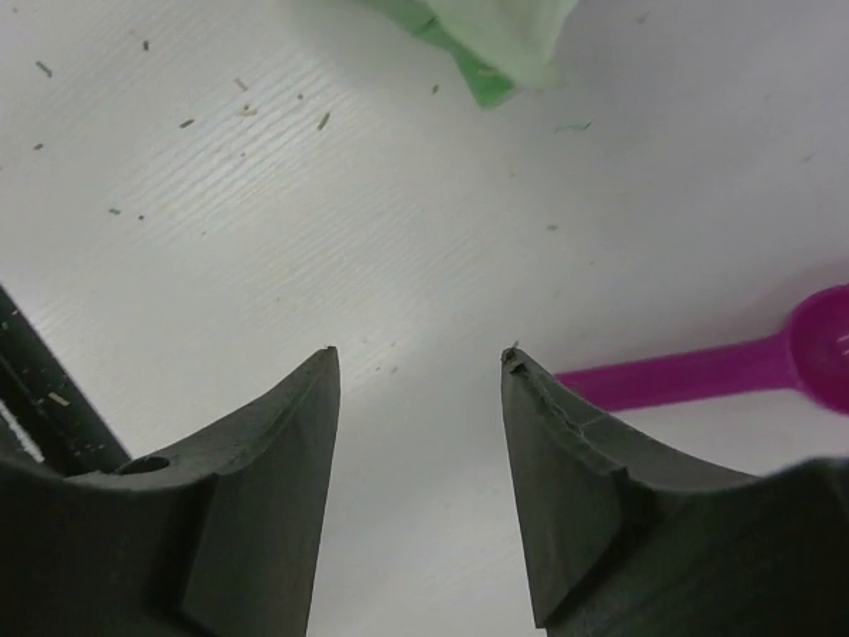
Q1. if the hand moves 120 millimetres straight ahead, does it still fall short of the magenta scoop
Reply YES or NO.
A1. NO

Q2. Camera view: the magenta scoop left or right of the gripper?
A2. right

